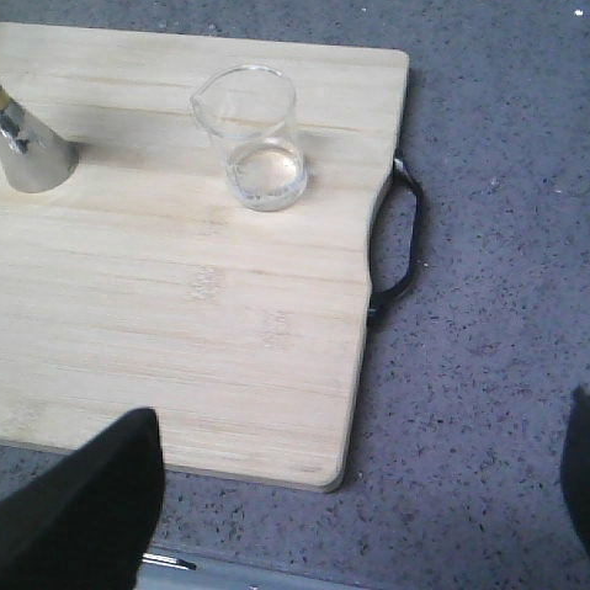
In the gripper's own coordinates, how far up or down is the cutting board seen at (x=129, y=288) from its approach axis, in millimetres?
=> down by 41
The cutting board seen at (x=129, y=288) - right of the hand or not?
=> Nope.
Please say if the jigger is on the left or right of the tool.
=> left
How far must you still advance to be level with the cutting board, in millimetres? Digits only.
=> 191
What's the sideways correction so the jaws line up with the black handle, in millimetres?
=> right by 9
